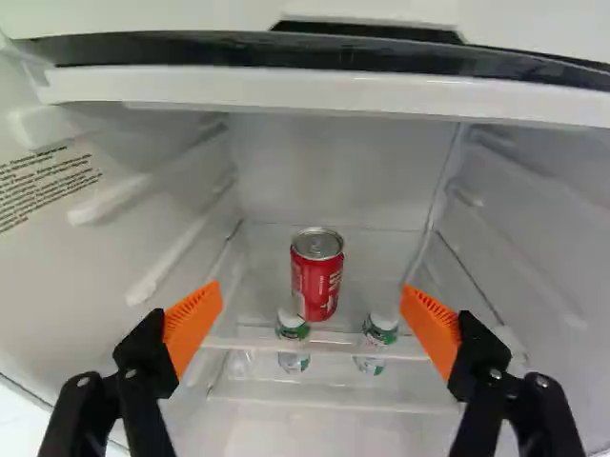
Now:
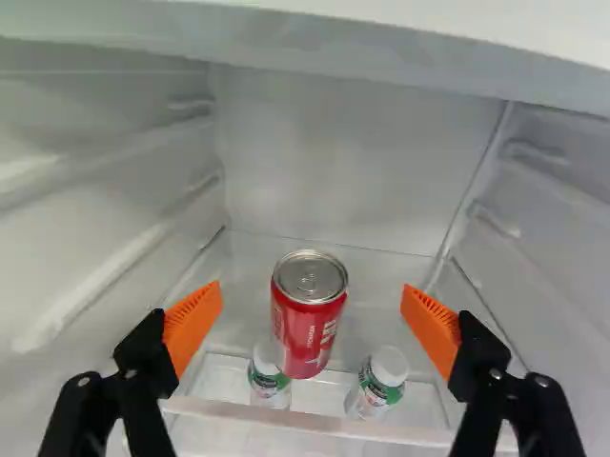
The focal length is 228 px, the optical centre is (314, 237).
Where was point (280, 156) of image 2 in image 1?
[284, 157]
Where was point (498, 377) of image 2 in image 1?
on the gripper
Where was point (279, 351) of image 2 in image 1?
[299, 302]
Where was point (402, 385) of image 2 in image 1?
[396, 329]
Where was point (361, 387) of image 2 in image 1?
[364, 334]
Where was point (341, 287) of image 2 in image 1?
[339, 249]
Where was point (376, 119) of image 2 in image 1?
[360, 119]
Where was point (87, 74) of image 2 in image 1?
[152, 117]
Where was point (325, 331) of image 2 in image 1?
[331, 281]
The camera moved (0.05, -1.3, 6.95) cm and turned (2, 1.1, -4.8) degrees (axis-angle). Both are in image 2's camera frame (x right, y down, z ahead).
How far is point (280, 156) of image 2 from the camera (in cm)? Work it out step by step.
Match in image 1: (284, 157)
Lens distortion: small
Corrected for the turn = (284, 157) rotated by (-2, -1.1, 4.8) degrees = (286, 163)
Disparity in y = 163 − 156 = 7 px, too small to triangulate
Estimated depth ≈ 32.2 cm
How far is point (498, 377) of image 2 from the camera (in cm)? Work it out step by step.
Match in image 1: it moves with the camera, so can't triangulate
Estimated depth ≈ 10.3 cm
